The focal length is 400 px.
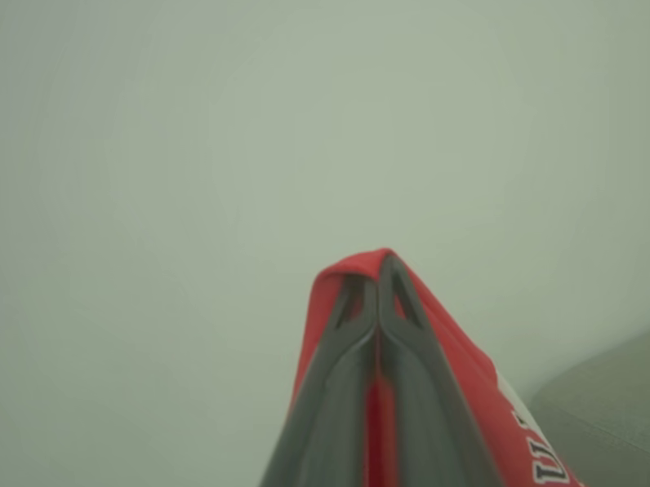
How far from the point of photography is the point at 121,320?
18.76 inches

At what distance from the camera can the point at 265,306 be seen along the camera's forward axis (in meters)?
0.52

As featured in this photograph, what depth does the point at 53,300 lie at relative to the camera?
0.46 metres

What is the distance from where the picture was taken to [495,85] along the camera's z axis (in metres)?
0.56

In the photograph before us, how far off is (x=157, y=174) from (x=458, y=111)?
40.5 centimetres

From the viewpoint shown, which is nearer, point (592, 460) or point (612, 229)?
point (592, 460)

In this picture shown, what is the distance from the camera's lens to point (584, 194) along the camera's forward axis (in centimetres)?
64.4

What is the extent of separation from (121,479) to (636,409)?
637 millimetres

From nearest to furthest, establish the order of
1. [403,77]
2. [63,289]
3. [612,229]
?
[63,289] < [403,77] < [612,229]

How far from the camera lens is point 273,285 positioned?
0.52m

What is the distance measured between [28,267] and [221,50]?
30.6cm

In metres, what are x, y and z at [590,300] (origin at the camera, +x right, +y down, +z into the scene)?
(0.489, 0.109, 0.683)

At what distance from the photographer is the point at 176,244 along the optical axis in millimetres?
481

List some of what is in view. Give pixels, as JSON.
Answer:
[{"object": "red cloth", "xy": [483, 403]}]

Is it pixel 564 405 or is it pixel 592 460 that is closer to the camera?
pixel 592 460

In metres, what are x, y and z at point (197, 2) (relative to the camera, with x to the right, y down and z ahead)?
(-0.143, -0.269, 0.444)

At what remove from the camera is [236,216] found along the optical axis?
1.619 feet

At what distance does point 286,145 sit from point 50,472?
442 mm
